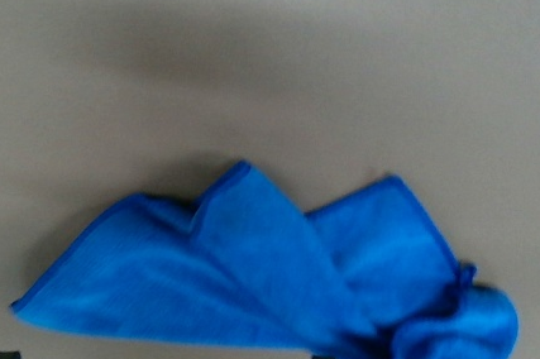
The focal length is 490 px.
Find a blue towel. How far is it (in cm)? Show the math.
Location: (355, 281)
Edges: (89, 227), (513, 307)
Apparent size = sqrt((513 - 89)^2 + (307 - 227)^2) = 431 px
Real size ≈ 27.3 cm
Distance from the camera = focal length * real size / apparent size = 490 * 27.3 / 431 = 31.0 cm
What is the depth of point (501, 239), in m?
0.311
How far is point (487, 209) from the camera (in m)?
0.302
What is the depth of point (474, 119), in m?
0.279
